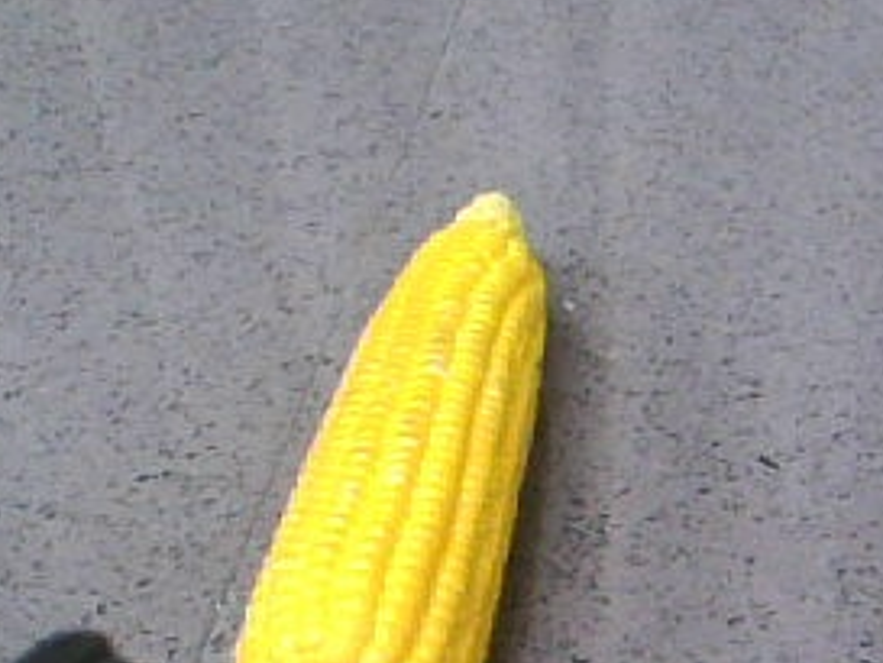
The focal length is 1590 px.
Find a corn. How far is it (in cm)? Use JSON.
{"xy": [367, 635], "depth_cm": 30.5}
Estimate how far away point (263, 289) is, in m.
0.458
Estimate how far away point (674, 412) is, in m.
0.422
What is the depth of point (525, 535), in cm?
38.7
